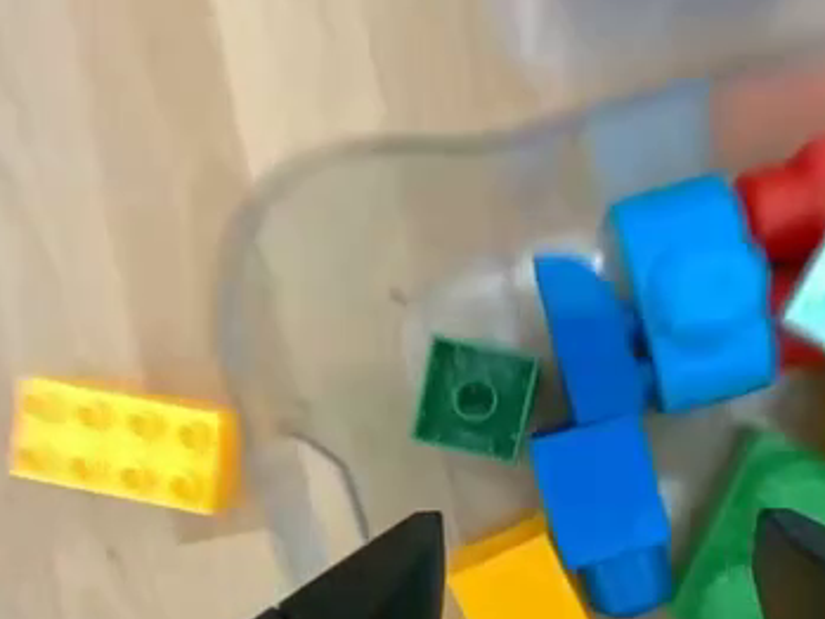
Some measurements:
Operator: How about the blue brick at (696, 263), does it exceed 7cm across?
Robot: No.
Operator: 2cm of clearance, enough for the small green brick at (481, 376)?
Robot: No.
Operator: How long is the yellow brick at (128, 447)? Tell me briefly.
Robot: Looks like 6.7cm.
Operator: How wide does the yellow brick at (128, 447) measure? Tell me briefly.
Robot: Around 3.0cm, I'd say.
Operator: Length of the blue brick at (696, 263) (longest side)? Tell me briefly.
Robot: Roughly 5.8cm.
